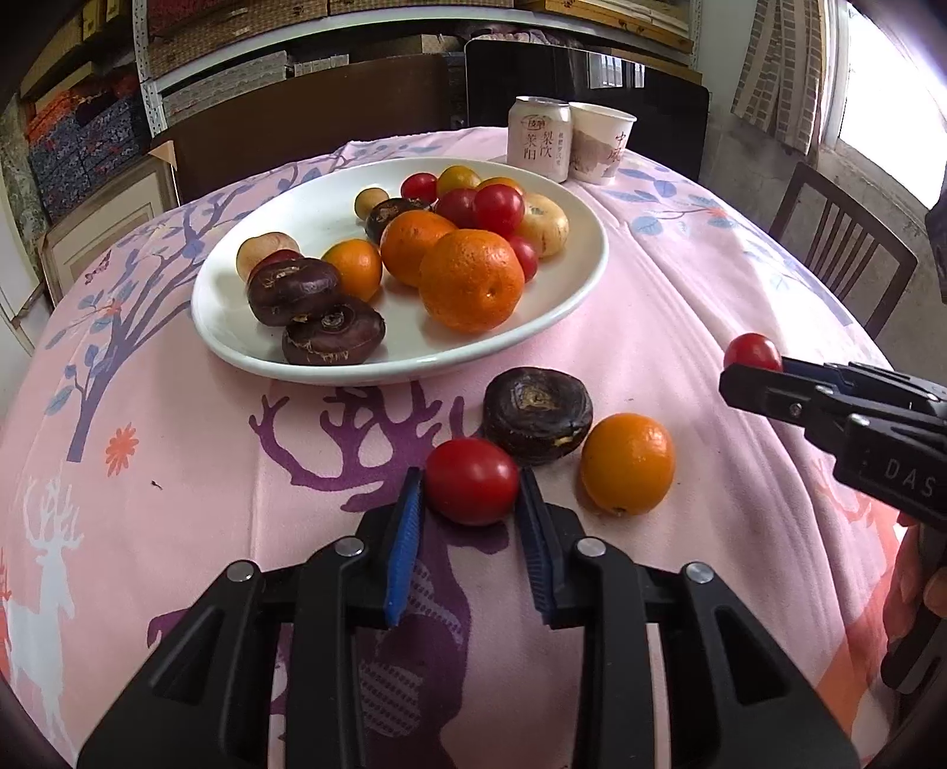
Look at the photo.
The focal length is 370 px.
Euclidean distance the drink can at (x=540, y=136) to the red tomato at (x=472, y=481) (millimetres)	319
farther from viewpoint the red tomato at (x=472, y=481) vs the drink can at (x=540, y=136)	drink can
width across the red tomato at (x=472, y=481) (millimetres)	31
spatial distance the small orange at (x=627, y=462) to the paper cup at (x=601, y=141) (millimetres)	332
